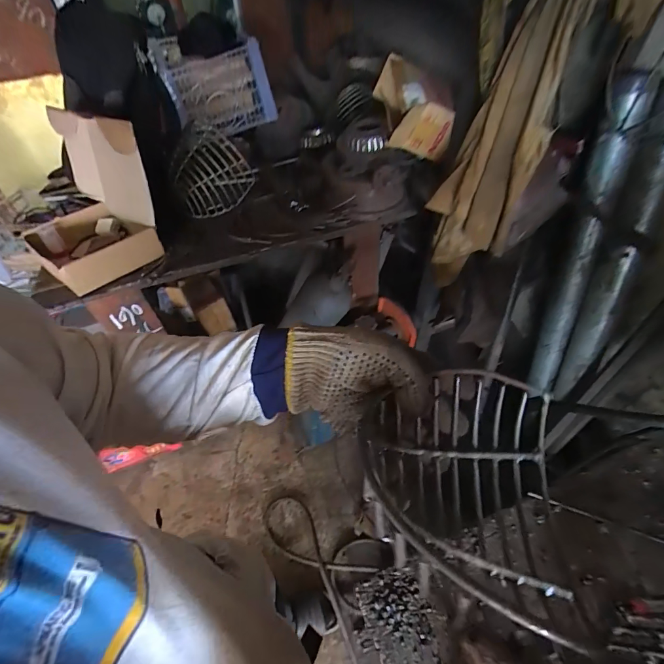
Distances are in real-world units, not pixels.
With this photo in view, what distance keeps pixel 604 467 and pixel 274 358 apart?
387 millimetres

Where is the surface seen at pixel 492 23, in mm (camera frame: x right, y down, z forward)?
(248, -479, 569)

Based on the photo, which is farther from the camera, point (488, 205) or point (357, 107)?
point (357, 107)

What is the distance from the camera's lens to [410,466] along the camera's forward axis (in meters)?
0.345

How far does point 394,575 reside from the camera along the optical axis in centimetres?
34.2

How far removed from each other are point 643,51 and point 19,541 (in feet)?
3.804

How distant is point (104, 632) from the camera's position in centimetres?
16.4

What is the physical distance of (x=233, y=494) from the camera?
126.7 cm

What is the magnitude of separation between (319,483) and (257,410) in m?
1.055

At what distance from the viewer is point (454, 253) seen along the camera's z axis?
80.1 cm

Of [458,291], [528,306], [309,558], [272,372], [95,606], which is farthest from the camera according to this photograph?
[528,306]

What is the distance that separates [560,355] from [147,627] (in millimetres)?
1174

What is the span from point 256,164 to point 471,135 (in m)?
0.727

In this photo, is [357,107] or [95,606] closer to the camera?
[95,606]

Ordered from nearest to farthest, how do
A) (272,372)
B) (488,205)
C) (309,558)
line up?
(272,372), (488,205), (309,558)

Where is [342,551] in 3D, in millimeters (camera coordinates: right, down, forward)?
(31, 667, 1118)

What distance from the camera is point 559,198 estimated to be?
0.720m

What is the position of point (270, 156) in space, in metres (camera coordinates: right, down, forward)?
(-0.195, -0.553, 1.154)

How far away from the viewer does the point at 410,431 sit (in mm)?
327

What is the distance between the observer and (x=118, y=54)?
0.828m

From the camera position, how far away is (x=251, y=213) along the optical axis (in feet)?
3.152

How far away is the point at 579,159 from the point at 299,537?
4.272ft
